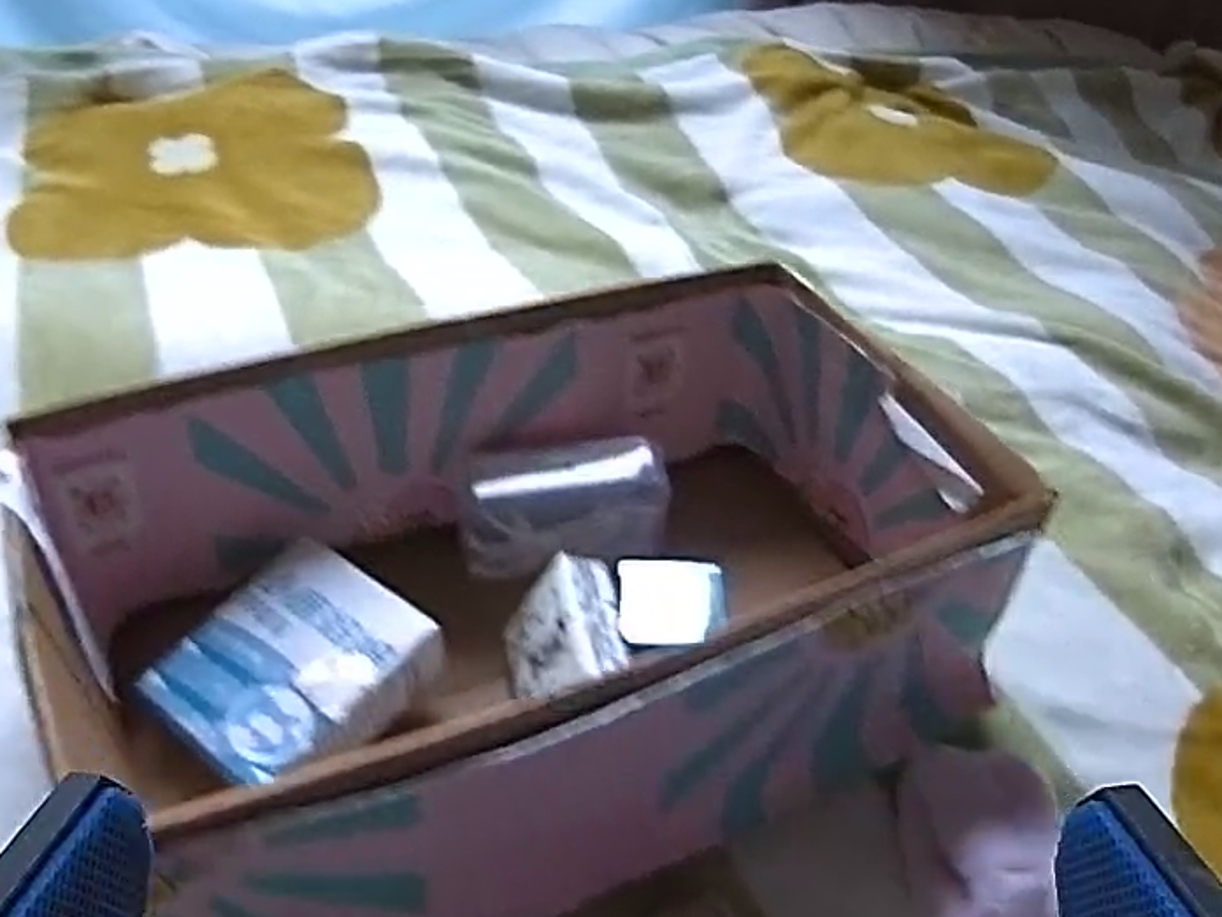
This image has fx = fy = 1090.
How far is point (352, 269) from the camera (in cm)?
57.9
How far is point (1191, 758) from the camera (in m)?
0.38
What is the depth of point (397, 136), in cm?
71.2
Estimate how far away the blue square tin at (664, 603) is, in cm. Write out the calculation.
True size ≈ 3.9 cm
Edge pixels: (619, 607), (725, 599)
Apparent size = √((725 - 619)² + (607 - 599)²) = 106 px
Depth = focal length · true size / apparent size = 1090 · 3.9 / 106 = 40.1 cm
